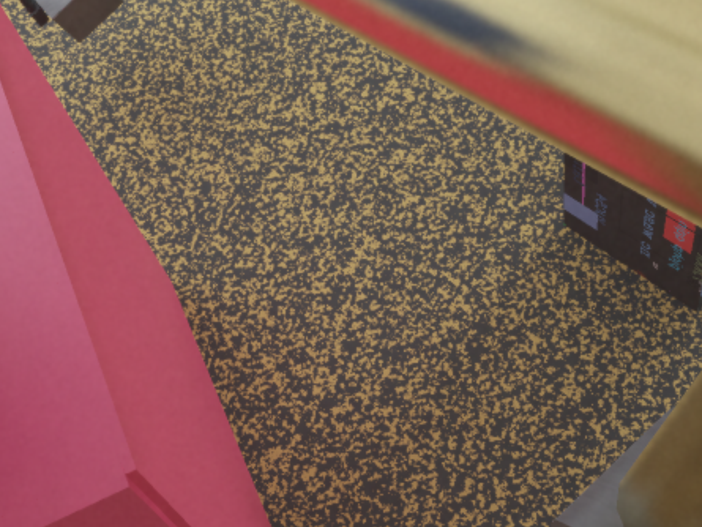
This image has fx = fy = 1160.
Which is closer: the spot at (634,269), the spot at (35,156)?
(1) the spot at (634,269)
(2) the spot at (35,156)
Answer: 2
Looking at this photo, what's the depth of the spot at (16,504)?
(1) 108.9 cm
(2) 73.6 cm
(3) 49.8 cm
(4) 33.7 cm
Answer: 4
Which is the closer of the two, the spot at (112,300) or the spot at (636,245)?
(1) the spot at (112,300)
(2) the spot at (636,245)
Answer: 1
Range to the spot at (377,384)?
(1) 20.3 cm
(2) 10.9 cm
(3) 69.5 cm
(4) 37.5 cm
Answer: 3
